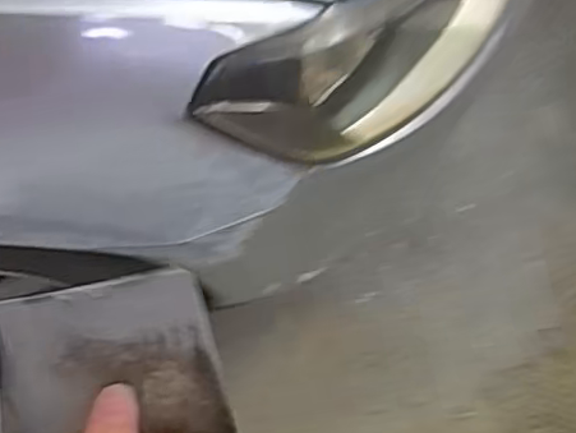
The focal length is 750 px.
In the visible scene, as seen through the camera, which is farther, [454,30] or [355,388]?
[355,388]

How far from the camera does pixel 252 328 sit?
1294mm

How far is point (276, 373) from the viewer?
1264mm

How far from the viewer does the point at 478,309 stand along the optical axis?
4.324 ft

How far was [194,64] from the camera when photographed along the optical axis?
56.3 cm

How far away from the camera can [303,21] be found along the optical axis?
22.85 inches

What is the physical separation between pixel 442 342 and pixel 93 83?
898 millimetres

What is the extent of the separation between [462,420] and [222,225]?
0.706m

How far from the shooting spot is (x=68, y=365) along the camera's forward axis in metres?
0.335

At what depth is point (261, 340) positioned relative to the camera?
1285 millimetres

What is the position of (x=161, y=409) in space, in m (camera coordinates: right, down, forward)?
(-0.055, 0.083, 0.324)

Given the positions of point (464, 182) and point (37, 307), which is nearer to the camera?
point (37, 307)

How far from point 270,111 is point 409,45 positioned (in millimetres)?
238

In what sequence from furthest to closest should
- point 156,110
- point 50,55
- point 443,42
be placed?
point 443,42 > point 156,110 > point 50,55

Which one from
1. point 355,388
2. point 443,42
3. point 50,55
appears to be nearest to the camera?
point 50,55

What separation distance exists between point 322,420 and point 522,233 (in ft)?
1.607

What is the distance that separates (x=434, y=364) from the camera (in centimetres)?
127.3

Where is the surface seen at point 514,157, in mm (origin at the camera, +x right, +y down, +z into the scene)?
(415, -110, 1411)

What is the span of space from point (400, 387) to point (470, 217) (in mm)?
333

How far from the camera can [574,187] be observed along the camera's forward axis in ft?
4.609

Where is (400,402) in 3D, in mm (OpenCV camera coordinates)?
(179, 299, 1243)

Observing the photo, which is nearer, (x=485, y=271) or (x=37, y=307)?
(x=37, y=307)

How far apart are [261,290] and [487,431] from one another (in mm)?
519
